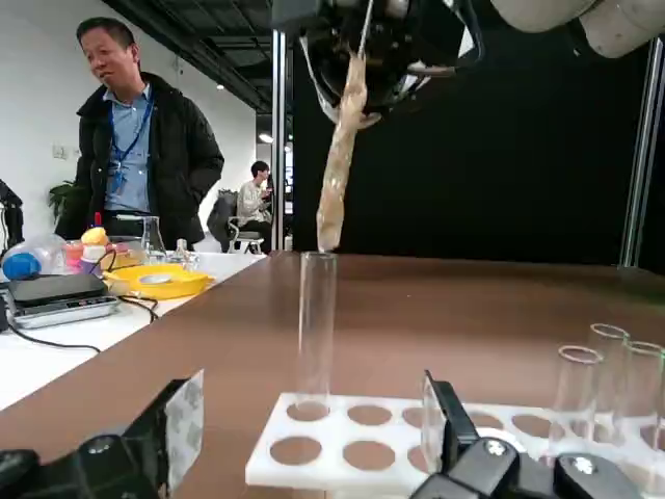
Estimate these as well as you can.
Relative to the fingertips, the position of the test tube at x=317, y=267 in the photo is higher.
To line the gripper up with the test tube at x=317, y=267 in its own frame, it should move 0.2 centimetres to the left and 3.7 centimetres up.
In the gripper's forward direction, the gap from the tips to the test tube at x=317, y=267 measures 5.8 centimetres.
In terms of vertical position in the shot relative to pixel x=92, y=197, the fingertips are further down.
